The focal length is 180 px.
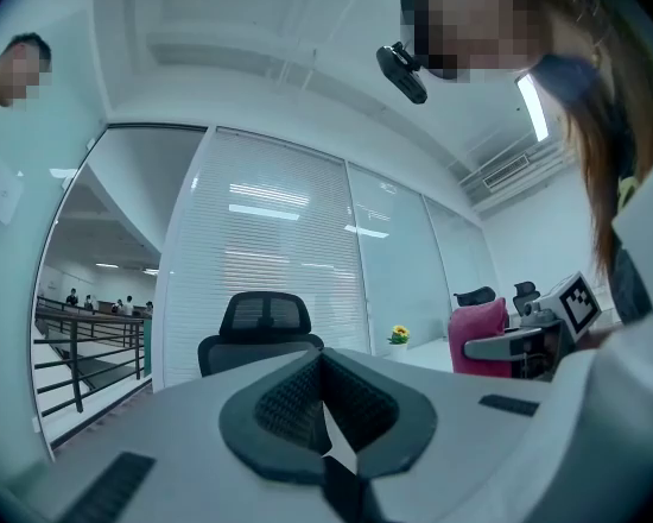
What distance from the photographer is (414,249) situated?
5.035 ft

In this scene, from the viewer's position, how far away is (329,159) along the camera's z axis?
1400 millimetres

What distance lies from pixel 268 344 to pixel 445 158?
373.3 cm

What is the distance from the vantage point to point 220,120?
0.993 meters

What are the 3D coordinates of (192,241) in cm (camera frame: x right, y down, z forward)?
(-66.2, -9.4, 75.3)

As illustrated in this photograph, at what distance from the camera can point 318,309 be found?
0.965m

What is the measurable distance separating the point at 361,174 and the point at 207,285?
1489 millimetres

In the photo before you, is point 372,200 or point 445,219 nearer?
point 372,200

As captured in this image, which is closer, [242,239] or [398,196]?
[242,239]

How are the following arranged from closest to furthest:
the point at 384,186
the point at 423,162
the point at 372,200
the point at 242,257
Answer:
the point at 242,257 → the point at 372,200 → the point at 384,186 → the point at 423,162

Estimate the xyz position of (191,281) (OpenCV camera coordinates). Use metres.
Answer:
(-0.623, 0.096, 0.704)

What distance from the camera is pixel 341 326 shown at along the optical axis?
99.4 centimetres

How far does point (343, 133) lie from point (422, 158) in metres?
1.562

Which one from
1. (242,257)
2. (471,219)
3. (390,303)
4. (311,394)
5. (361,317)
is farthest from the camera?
(471,219)

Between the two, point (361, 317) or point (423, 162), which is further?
point (423, 162)

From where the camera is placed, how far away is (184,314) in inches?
25.50

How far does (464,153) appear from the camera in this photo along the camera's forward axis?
7.982 feet

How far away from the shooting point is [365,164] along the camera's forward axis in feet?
5.126

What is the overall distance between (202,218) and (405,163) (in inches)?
90.50

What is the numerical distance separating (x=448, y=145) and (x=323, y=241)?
295.7 cm

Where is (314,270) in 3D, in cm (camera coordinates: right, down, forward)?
(-7.1, 5.2, 102.4)

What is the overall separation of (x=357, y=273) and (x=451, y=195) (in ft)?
8.365

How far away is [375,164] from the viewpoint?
65.13 inches
